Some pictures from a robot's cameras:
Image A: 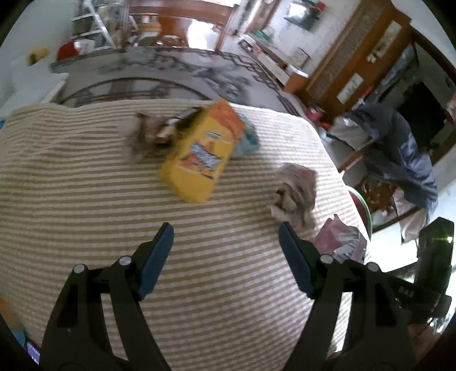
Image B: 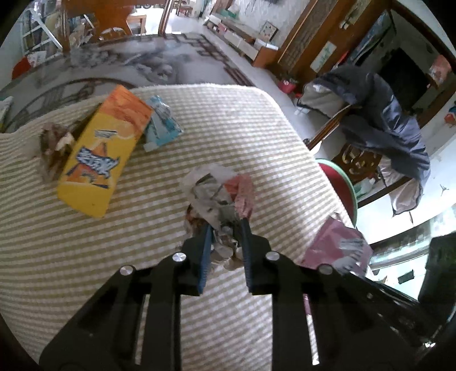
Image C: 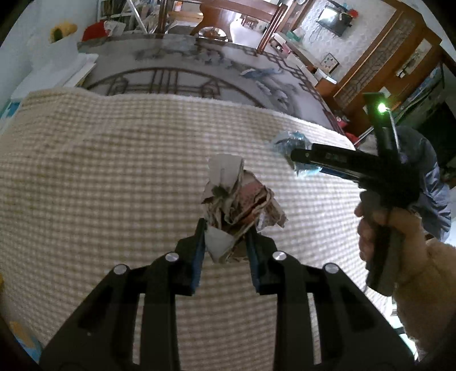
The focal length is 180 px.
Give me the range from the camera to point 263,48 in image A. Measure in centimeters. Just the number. 242.6
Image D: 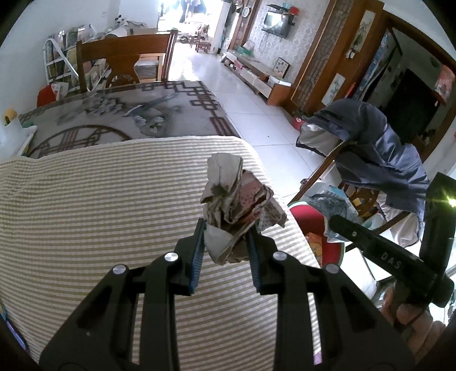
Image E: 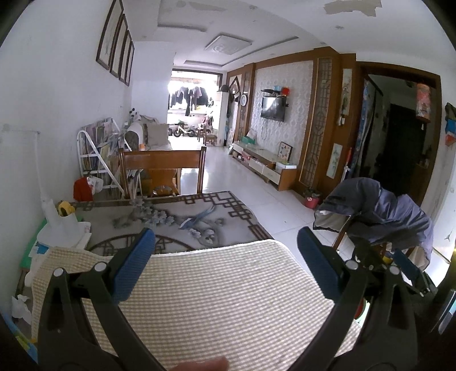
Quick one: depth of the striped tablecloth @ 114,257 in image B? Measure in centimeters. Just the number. 13.8
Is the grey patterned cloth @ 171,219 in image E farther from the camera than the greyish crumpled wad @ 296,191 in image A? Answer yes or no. yes
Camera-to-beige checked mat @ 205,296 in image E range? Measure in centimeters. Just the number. 33.5
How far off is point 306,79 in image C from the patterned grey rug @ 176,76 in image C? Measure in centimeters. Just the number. 43.7
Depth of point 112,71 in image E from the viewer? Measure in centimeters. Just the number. 128.6
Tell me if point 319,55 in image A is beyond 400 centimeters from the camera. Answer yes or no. no
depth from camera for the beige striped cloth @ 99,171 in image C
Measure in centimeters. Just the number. 16.0
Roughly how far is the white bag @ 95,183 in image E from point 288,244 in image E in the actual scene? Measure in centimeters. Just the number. 168.9
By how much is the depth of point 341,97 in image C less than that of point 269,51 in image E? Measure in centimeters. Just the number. 73.7
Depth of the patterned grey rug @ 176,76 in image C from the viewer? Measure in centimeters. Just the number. 27.5
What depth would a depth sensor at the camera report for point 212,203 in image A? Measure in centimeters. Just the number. 21.9
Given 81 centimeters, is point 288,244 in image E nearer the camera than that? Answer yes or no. no
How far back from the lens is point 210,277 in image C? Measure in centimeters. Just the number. 15.4
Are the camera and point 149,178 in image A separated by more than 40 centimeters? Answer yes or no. no
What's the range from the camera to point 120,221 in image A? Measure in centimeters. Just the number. 16.8
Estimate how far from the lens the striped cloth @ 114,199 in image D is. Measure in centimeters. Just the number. 25.4
